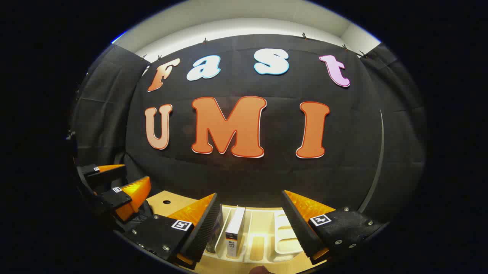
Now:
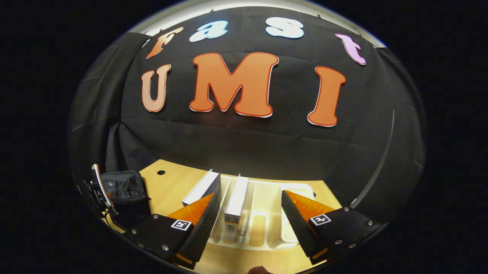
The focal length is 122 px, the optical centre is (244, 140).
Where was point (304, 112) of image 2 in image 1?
[292, 149]
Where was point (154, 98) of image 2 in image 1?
[158, 136]
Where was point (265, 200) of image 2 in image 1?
[262, 225]
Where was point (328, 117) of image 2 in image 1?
[315, 149]
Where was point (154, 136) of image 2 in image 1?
[159, 171]
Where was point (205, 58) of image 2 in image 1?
[202, 102]
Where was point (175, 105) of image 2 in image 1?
[178, 145]
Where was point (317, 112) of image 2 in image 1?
[305, 147]
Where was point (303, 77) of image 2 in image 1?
[289, 115]
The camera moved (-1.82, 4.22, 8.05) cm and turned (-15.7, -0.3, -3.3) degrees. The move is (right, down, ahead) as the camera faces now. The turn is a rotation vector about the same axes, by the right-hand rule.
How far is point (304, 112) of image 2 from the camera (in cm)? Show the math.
Same point in image 1: (292, 149)
Lens distortion: too large to triangulate
Depth by eye ≈ 44.9 cm
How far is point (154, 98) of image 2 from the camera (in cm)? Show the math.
Same point in image 1: (158, 136)
Lens distortion: too large to triangulate
Depth by eye ≈ 50.1 cm
